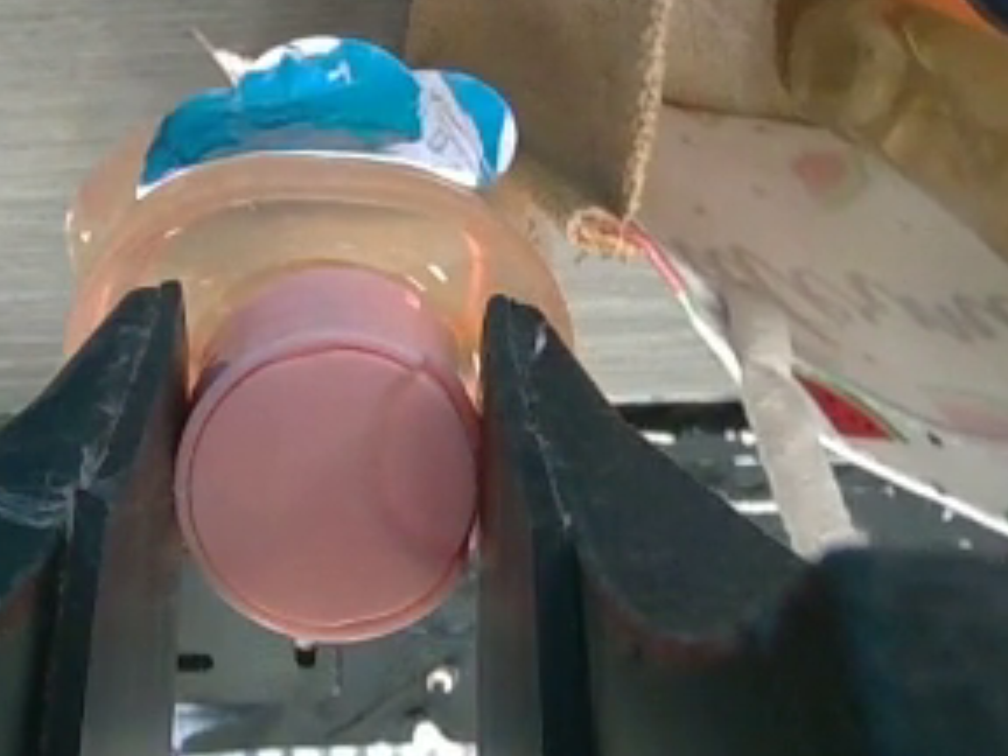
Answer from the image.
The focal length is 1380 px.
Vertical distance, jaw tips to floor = 22 cm
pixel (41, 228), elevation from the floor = 0 cm
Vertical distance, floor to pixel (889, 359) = 12 cm
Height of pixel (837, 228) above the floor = 7 cm
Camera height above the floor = 36 cm
